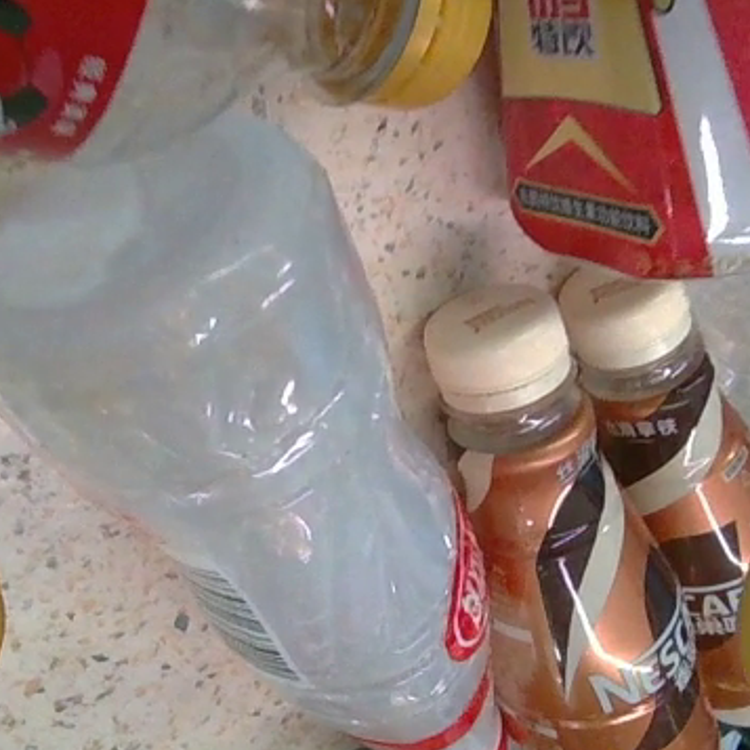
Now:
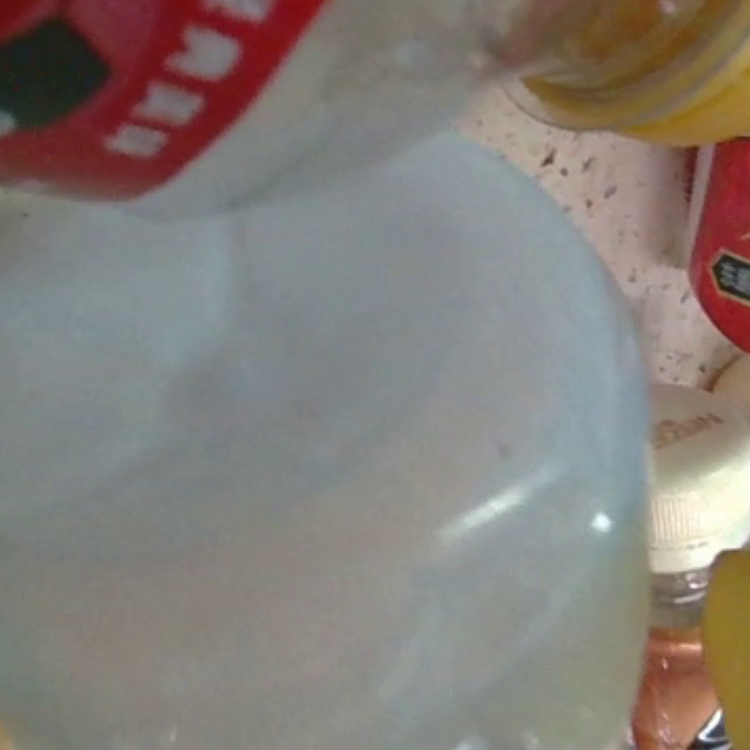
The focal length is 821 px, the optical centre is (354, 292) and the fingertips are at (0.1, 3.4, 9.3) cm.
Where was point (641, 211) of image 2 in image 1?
[466, 157]
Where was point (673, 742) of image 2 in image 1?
[533, 538]
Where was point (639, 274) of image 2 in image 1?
[476, 204]
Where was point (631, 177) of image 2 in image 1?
[451, 133]
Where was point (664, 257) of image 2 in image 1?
[494, 191]
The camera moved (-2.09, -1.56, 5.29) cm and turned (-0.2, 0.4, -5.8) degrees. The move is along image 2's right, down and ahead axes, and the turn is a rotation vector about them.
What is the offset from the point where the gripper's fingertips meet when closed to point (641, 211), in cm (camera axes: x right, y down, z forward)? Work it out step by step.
Same point in image 1: (466, 157)
Lens distortion: small
Without the rotation = (466, 157) rotated by (0.2, -0.4, 5.8) degrees = (473, 166)
Shift in x = 473 - 641 = -168 px
Pixels from centre = 473 - 354 = 119 px
Depth = (focal length * move right - pixels from centre * move ahead) / shift = (821 * (-2.09) - 119 * 5.29) / (-168) = (-1715.89 - 629.51) / (-168) = -2345.4 / (-168) = 14.0 cm
Right of the camera = (x - centre x) * depth / focal length = (641 - 354) * 14.0 / 821 = 4.9 cm
Down from the camera = (y - centre y) * depth / focal length = (211 - 292) * 14.0 / 821 = -1.4 cm
From the fingertips = (right, down, depth) - fingertips = (4.9, -1.4, 14.0) - (0.1, 3.4, 9.3) = (4.8, -4.8, 4.7) cm
Is that point where the fingertips would close? no
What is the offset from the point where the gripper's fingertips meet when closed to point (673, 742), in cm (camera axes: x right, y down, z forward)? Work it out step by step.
Same point in image 1: (533, 538)
Lens distortion: small
Without the rotation = (533, 538) rotated by (0.2, -0.4, 5.8) degrees = (501, 551)
Shift in y = 551 - 742 = -191 px
Pixels from centre = 551 - 292 = 259 px
Depth = (focal length * move down - pixels from centre * move ahead) / shift = (821 * (-1.56) - 259 * 5.29) / (-191) = (-1280.76 - 1370.11) / (-191) = -2650.87 / (-191) = 13.9 cm
Right of the camera = (x - centre x) * depth / focal length = (673 - 354) * 13.9 / 821 = 5.4 cm
Down from the camera = (y - centre y) * depth / focal length = (742 - 292) * 13.9 / 821 = 7.6 cm
From the fingertips = (right, down, depth) - fingertips = (5.4, 7.6, 13.9) - (0.1, 3.4, 9.3) = (5.3, 4.2, 4.6) cm
Is that point where the fingertips would close? no
